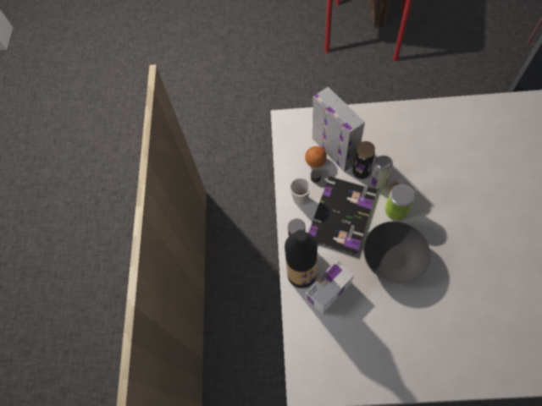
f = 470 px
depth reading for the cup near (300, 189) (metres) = 1.53
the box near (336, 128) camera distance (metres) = 1.43
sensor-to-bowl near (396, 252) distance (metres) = 1.44
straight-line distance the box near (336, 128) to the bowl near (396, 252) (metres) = 0.43
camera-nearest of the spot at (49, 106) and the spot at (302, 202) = spot at (302, 202)
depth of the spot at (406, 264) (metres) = 1.42
